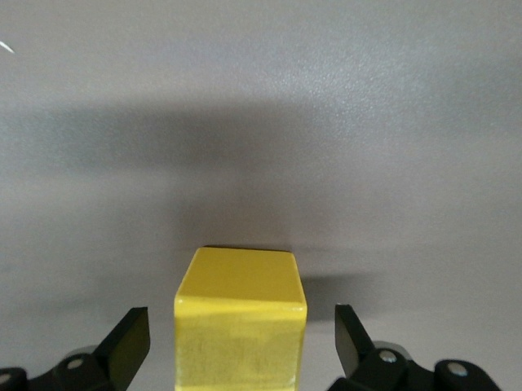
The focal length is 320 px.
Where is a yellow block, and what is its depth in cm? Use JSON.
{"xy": [240, 303], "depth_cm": 11.6}
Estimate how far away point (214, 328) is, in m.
0.116
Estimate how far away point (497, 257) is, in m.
0.162
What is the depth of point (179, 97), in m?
0.143
